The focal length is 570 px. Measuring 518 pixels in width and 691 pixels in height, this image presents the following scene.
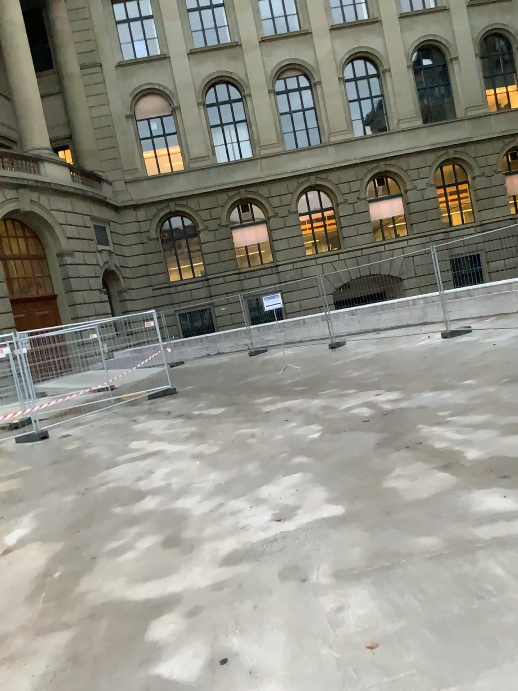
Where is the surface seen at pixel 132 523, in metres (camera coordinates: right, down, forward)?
(-0.96, 1.43, 4.40)

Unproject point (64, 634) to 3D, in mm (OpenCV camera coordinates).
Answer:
(-983, 1509, 2918)

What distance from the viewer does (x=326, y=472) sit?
187 inches

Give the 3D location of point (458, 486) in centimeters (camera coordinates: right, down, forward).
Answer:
(134, 98, 381)

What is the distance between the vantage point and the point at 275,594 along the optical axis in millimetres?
2848

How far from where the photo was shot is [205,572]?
10.8 ft

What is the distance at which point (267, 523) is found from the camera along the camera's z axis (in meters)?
3.86

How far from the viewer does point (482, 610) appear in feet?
7.81

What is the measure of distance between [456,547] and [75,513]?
332cm

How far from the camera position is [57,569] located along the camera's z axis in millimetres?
3803

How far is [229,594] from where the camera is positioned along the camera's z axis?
2.95 metres

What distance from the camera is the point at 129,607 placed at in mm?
3051

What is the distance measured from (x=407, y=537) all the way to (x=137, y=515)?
7.48 ft

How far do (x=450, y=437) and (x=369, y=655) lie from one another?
9.98 feet

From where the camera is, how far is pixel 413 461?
455 centimetres
